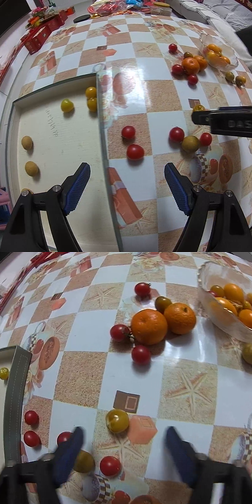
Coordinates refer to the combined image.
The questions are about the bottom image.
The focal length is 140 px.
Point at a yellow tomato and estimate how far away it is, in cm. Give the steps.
Position in the image: (117, 421)
Opposite edges: (116, 409), (118, 433)
Size in pixels = √((118 − 116)² + (433 − 409)²) = 24 px
Physical size ≈ 2.3 cm
Distance = focal length × physical size ÷ size in pixels = 140 × 2.3 ÷ 24 = 13.4 cm
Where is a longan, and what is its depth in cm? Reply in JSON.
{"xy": [85, 461], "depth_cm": 12.2}
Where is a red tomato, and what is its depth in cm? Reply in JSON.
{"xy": [110, 465], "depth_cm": 11.9}
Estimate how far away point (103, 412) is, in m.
0.146
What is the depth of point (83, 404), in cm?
15.2
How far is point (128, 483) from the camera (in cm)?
12.9
